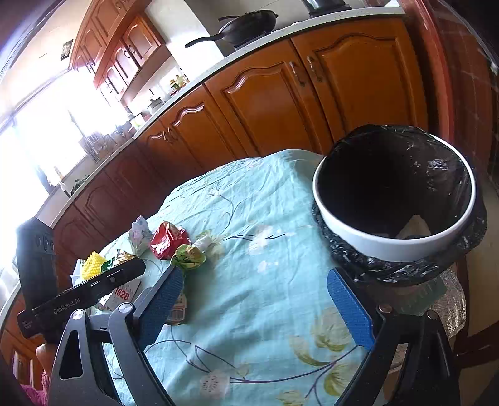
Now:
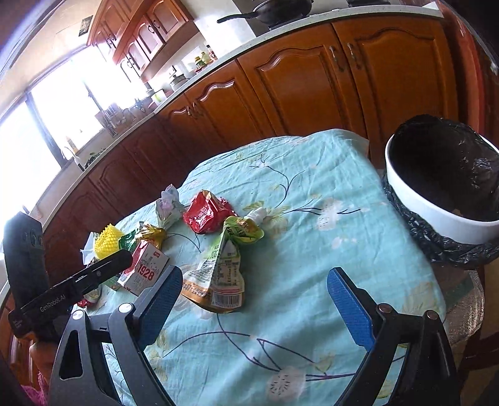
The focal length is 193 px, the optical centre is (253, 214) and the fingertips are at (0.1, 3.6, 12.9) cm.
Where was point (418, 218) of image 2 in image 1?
[338, 240]
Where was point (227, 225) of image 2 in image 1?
[175, 254]
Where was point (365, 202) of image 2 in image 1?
[292, 226]
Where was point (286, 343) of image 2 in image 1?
[213, 350]
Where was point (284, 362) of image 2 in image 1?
[212, 366]
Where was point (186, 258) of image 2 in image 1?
[153, 281]
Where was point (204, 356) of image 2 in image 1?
[161, 360]
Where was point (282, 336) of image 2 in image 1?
[209, 344]
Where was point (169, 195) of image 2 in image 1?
[138, 226]
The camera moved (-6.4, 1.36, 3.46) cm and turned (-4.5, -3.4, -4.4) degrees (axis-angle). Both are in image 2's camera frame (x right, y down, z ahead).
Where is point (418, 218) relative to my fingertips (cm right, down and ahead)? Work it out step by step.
In image 1: (338, 240)
Lens distortion: too large to triangulate
Depth by eye ~ 12.9 cm
Right of the camera ~ 15.2 cm
Down from the camera ~ 0.4 cm
Offset = (right, down, depth) - fingertips = (15.2, 0.4, 12.9) - (0.1, 3.6, 12.9) = (15.1, -3.2, 0.0) cm
Is that point where the fingertips would close? no
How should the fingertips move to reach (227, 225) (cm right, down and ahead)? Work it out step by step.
In image 1: (175, 254)
Lens distortion: too large to triangulate
Depth by eye ~ 20.9 cm
Right of the camera = (x - centre x) * depth / focal length = (227 - 253) * 20.9 / 193 = -2.8 cm
Down from the camera = (y - centre y) * depth / focal length = (225 - 214) * 20.9 / 193 = 1.2 cm
Offset = (right, down, depth) - fingertips = (-2.8, 1.2, 20.9) - (0.1, 3.6, 12.9) = (-2.9, -2.4, 8.0) cm
Is that point where the fingertips would close? no
